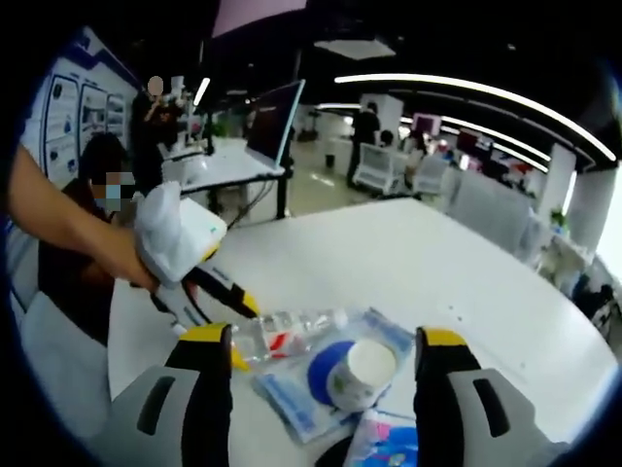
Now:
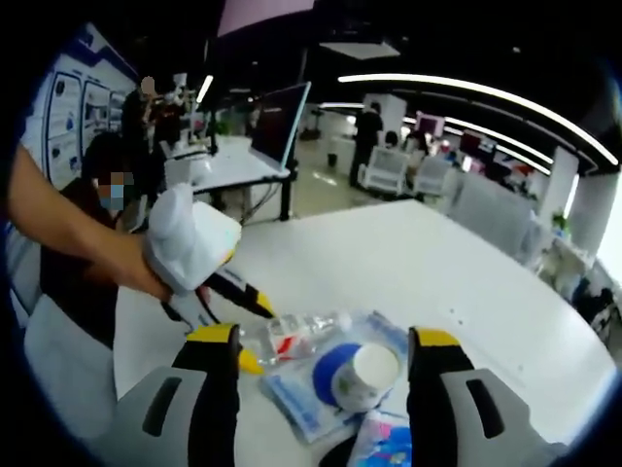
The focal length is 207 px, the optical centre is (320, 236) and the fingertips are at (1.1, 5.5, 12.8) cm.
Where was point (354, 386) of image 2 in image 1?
[349, 385]
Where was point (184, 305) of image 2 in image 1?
[171, 297]
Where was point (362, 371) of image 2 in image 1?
[357, 368]
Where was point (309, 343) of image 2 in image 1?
[303, 341]
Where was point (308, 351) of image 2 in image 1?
[302, 349]
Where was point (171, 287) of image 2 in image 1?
[158, 278]
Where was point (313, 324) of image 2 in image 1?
[307, 321]
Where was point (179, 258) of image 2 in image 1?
[166, 251]
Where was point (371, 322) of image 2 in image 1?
[368, 319]
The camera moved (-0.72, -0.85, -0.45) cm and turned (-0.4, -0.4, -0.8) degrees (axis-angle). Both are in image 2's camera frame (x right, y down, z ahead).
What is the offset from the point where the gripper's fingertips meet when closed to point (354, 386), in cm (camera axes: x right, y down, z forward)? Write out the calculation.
In image 1: (349, 385)
Lens distortion: too large to triangulate
Estimated depth ≈ 16.1 cm
Right of the camera ≈ 3.3 cm
Down from the camera ≈ 14.7 cm
Offset = (right, down, depth) − fingertips = (3.3, 14.7, 16.1) − (1.1, 5.5, 12.8) = (2.2, 9.2, 3.3) cm
Between the fingers? no
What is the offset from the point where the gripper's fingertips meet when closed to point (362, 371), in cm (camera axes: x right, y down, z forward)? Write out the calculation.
In image 1: (357, 368)
Lens distortion: too large to triangulate
Estimated depth ≈ 16.0 cm
Right of the camera ≈ 4.0 cm
Down from the camera ≈ 12.6 cm
Offset = (right, down, depth) − fingertips = (4.0, 12.6, 16.0) − (1.1, 5.5, 12.8) = (2.9, 7.1, 3.2) cm
Between the fingers? no
